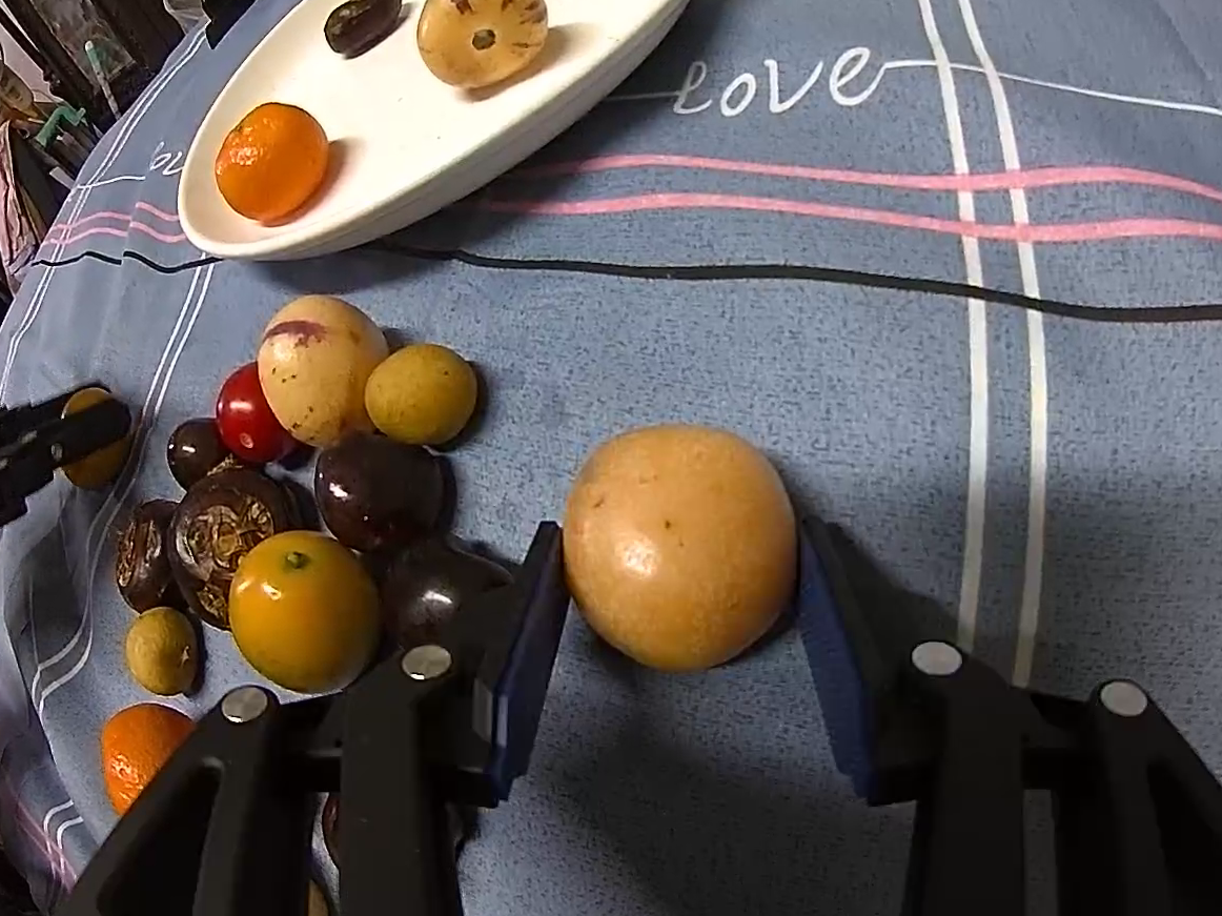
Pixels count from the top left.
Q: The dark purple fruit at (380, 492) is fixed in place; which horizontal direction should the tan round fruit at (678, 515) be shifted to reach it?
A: Left.
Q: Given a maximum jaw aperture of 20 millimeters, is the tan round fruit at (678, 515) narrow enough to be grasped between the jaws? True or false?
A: False.
